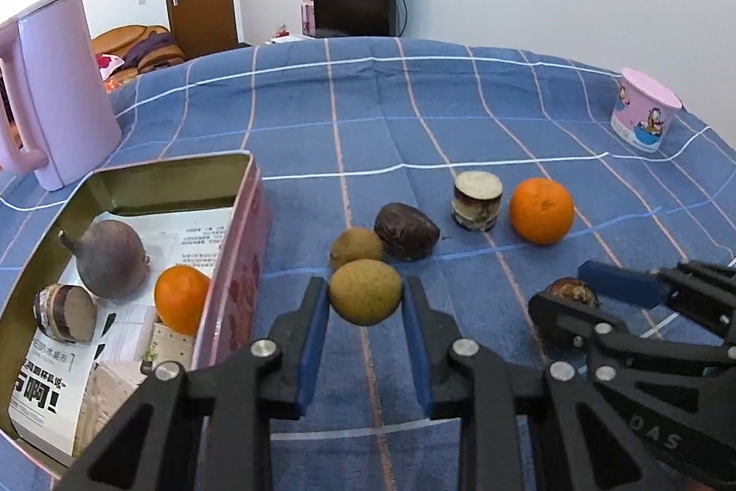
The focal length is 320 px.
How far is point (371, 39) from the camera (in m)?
0.359
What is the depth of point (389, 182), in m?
0.238
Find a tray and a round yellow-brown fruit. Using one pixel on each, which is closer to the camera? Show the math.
Tray: pixel (210, 181), depth ≈ 19.8 cm
Round yellow-brown fruit: pixel (366, 291), depth ≈ 10.8 cm
Comparison: 10.8 < 19.8
Closer to the camera: round yellow-brown fruit
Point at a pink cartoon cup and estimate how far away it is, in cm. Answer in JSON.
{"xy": [636, 129], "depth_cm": 29.8}
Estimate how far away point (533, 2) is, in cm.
90.7
